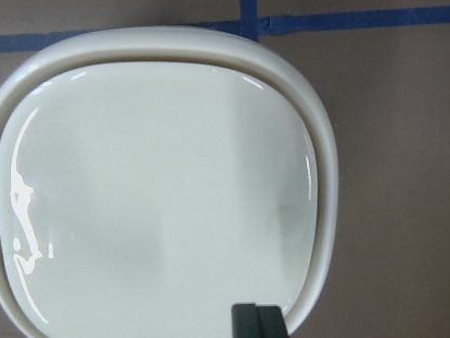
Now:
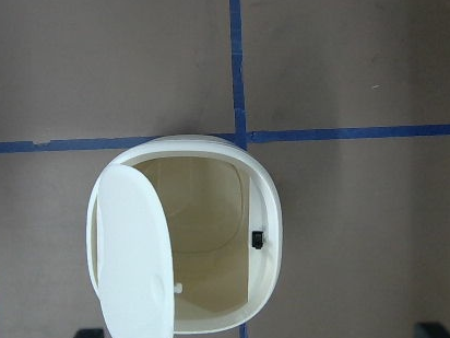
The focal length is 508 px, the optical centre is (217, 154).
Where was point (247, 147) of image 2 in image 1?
[259, 42]
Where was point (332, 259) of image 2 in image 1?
[383, 206]
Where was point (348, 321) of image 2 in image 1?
[402, 287]
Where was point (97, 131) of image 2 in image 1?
[22, 23]
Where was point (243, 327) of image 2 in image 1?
hidden
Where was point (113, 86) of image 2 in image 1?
out of view
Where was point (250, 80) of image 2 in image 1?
out of view
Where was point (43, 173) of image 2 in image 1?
out of view
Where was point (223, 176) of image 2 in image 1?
hidden
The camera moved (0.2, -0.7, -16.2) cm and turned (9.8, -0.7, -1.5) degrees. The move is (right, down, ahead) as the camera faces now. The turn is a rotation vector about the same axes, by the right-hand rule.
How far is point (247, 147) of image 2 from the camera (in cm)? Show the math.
Match in image 1: (259, 42)
Lens distortion: small
With the camera's turn undone = (259, 42) rotated by (-9.8, 0.7, 1.5) degrees = (266, 132)
Shift in x = 266 − 247 = 19 px
Pixels from centre = 266 − 217 = 49 px
Depth = (focal length × move right − pixels from centre × move ahead) ÷ shift = (508 × 0.2 − 49 × (-16.2)) ÷ 19 = (101.6 − (-793.8)) ÷ 19 = 895.4 ÷ 19 = 47.1 cm
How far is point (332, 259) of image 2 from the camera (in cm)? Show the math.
Match in image 1: (383, 206)
Lens distortion: small
With the camera's turn undone = (383, 206) rotated by (-9.8, 0.7, 1.5) degrees = (393, 301)
Shift in x = 393 − 332 = 61 px
Pixels from centre = 393 − 217 = 176 px
Depth = (focal length × move right − pixels from centre × move ahead) ÷ shift = (508 × 0.2 − 176 × (-16.2)) ÷ 61 = (101.6 − (-2851.2)) ÷ 61 = 2952.8 ÷ 61 = 48.4 cm
